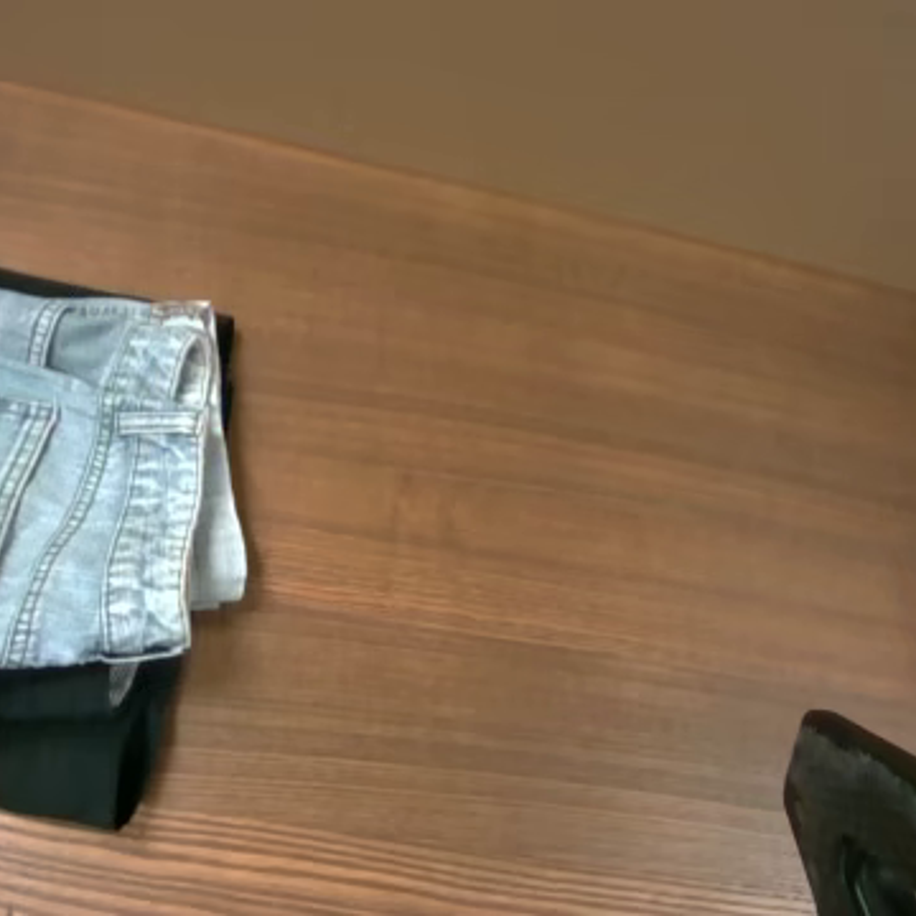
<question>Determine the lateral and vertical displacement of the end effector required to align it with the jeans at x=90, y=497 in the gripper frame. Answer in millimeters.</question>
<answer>Left: 166 mm, down: 142 mm</answer>
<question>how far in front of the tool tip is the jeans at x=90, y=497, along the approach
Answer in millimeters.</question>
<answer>Approximately 320 mm</answer>
